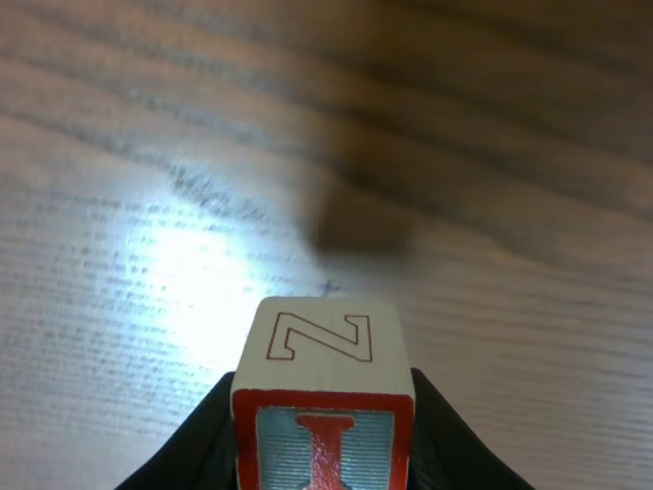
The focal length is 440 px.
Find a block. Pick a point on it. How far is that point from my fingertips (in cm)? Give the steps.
Where the fingertips would meet: pixel (313, 405), depth ≈ 9.5 cm
Block: pixel (323, 389), depth ≈ 7.4 cm
Ahead = object depth - fingertip depth = 7.4 - 9.5 = -2.1 cm
Right of the fingertips ≈ 0.2 cm
Down from the fingertips ≈ -1.0 cm
Straight-line distance = √(ahead² + right² + down²) = √((-2.1)² + 0.2² + (-1.0)²) = 2.3 cm
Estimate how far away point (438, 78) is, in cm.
10.9
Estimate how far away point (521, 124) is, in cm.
11.3
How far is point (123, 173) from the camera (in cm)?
12.0
